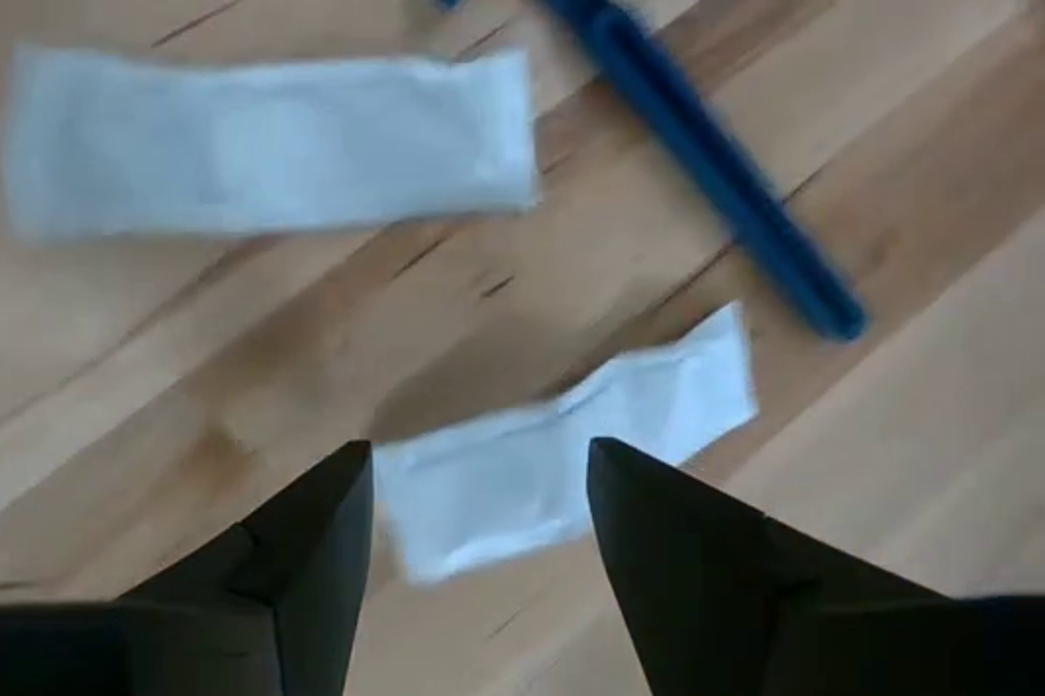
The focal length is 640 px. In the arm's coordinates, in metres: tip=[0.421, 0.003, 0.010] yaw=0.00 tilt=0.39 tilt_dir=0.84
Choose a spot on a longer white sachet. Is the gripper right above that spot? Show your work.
Longer white sachet: at (269, 144)
Where the gripper would land: (471, 447)
Gap right in the image ≈ -0.036 m
Gap up in the image ≈ 0.053 m
Image right, in the arm's axes = (cos(yaw), sin(yaw)) = (cos(0.00), sin(0.00)) = (1.000, 0.000)
Image up, in the arm's axes = (-sin(yaw), cos(yaw)) = (0.000, 1.000)
Move = gap right · image right + gap up · image up = -0.036 · (1.000, 0.000) + 0.053 · (0.000, 1.000) = (-0.036, 0.053) m
New position = tip + move = (0.421, 0.003) + (-0.036, 0.053) = (0.385, 0.056) m
Distance to move = √((-0.036)² + 0.053²) = 0.064 m
Lined up (within 0.02 m)? 0.064 ≥ 0.02, so no
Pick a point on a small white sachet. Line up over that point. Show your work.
Small white sachet: at (565, 465)
Where the gripper would land: (471, 447)
Gap right in the image ≈ 0.019 m
Gap up in the image ≈ -0.005 m
Image right, in the arm's axes = (cos(yaw), sin(yaw)) = (cos(0.00), sin(0.00)) = (1.000, 0.000)
Image up, in the arm's axes = (-sin(yaw), cos(yaw)) = (0.000, 1.000)
Move = gap right · image right + gap up · image up = 0.019 · (1.000, 0.000) + (-0.005) · (0.000, 1.000) = (0.019, -0.005) m
New position = tip + move = (0.421, 0.003) + (0.019, -0.005) = (0.440, -0.002) m
Distance to move = √(0.019² + (-0.005)²) = 0.01965 m
Already lined up (within 0.02 m)? 0.01965 < 0.02, so yes
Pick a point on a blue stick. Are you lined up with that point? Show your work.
Blue stick: at (704, 159)
Where the gripper would land: (471, 447)
Gap right in the image ≈ 0.045 m
Gap up in the image ≈ 0.054 m
Image right, in the arm's axes = (cos(yaw), sin(yaw)) = (cos(0.00), sin(0.00)) = (1.000, 0.000)
Image up, in the arm's axes = (-sin(yaw), cos(yaw)) = (0.000, 1.000)
Move = gap right · image right + gap up · image up = 0.045 · (1.000, 0.000) + 0.054 · (0.000, 1.000) = (0.045, 0.054) m
New position = tip + move = (0.421, 0.003) + (0.045, 0.054) = (0.466, 0.057) m
Distance to move = √(0.045² + 0.054²) = 0.070 m
Lined up (within 0.02 m)? 0.070 ≥ 0.02, so no
